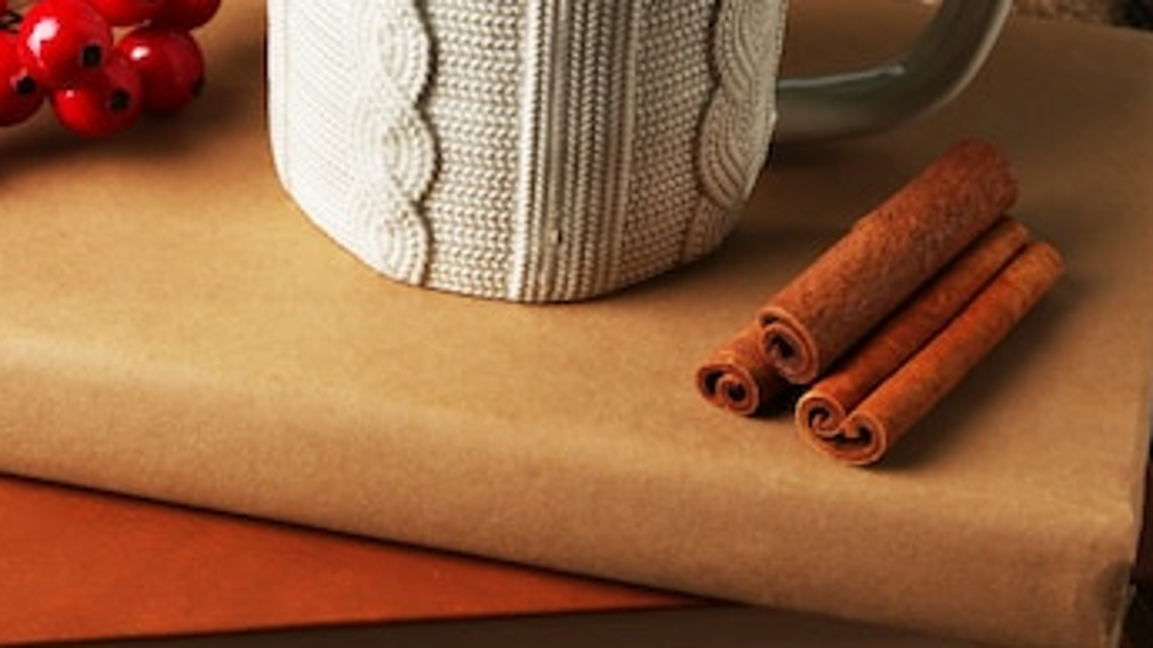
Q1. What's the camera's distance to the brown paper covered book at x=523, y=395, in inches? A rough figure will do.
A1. Somewhere near 26 in.

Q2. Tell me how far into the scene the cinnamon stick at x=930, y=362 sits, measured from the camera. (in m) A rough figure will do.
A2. It's about 0.66 m away.

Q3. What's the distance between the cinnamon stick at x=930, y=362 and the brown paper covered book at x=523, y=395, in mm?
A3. Around 63 mm, point to point.

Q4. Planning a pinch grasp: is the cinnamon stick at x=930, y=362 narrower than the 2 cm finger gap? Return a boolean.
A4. true

